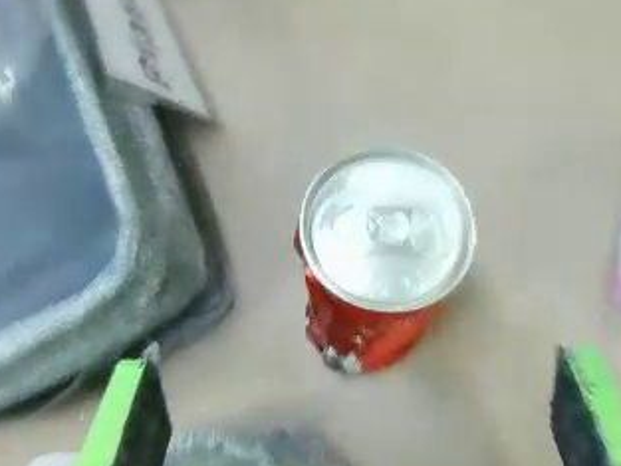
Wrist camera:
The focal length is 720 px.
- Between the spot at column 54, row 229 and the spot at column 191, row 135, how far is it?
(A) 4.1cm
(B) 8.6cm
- B
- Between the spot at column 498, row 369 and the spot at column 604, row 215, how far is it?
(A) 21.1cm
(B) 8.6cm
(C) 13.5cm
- B
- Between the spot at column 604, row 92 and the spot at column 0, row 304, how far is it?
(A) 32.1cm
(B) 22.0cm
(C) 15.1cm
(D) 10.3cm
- A
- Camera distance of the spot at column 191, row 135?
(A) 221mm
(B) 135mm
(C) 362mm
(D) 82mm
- C
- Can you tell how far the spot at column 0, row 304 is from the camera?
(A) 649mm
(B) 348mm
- B
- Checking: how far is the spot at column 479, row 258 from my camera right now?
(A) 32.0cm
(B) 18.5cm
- A
